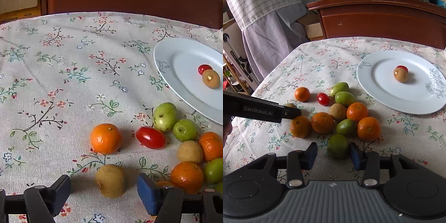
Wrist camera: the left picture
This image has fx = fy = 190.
How much is the width of the red tomato located at 150,137?
Answer: 2.0 centimeters
How wide is the lone orange located at 106,138 from the gripper's point of view?
Answer: 3.0 centimeters
Along its longest axis, how long is the red tomato located at 150,137?
Answer: 3.2 centimeters
Planning a pinch grasp on the brown kiwi located at 110,180: how wide is it?
Answer: 2.6 centimeters
What's the depth of the brown kiwi located at 110,180 in this frame?
Answer: 15.1 centimeters
which is deeper the lone orange located at 106,138 or the cardboard box located at 15,0
Answer: the cardboard box
